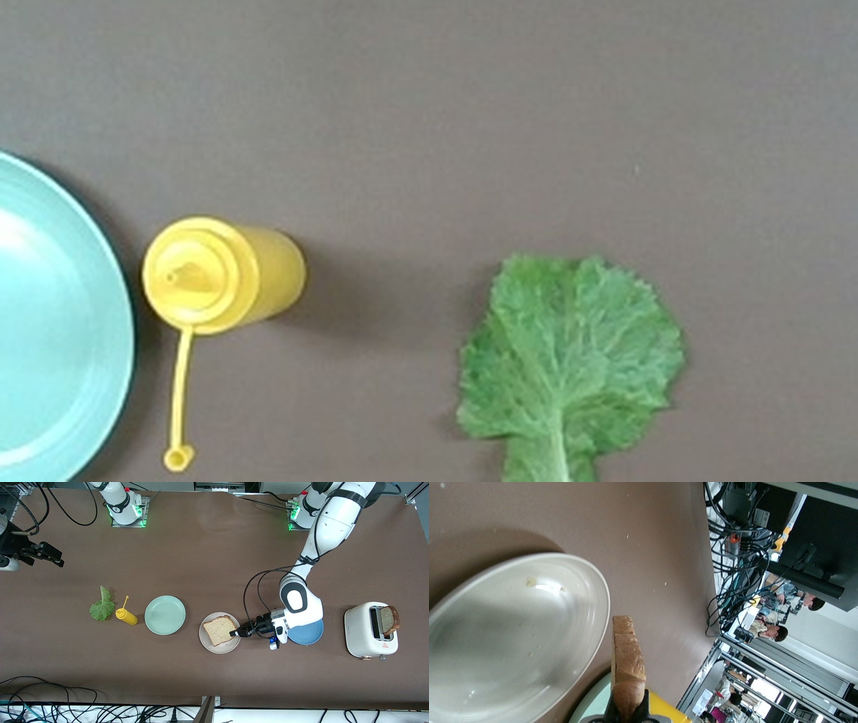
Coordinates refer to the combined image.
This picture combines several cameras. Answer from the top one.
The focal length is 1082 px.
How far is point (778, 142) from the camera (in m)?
0.569
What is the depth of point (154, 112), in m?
0.569
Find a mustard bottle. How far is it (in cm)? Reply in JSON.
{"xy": [224, 280], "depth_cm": 43.1}
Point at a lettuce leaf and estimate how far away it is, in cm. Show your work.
Position in the image: (564, 380)
Edges: (459, 367), (635, 440)
Span in pixels = sqrt((635 - 459)^2 + (440 - 367)^2) = 191 px
Actual span: about 10.3 cm
Depth = focal length * actual span / span in pixels = 1082 * 10.3 / 191 = 58.3 cm
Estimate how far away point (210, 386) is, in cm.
58.9
